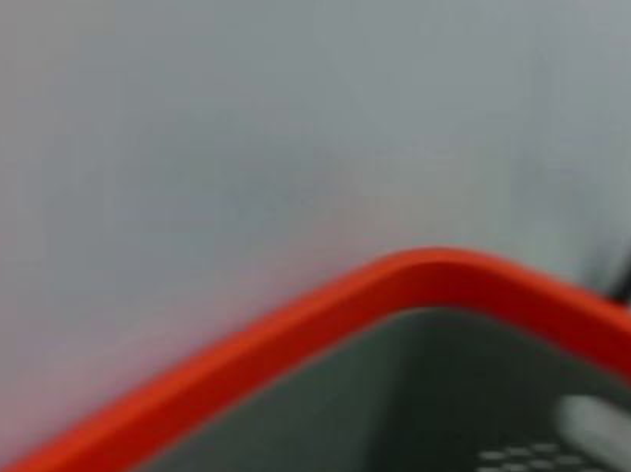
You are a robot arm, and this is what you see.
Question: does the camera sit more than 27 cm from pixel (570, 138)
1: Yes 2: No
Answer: 1: Yes

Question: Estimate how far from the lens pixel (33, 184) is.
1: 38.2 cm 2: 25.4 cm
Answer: 2: 25.4 cm

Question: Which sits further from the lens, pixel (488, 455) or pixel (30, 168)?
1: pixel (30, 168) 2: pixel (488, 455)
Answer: 2: pixel (488, 455)

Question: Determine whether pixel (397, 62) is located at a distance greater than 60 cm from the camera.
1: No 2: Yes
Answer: 1: No

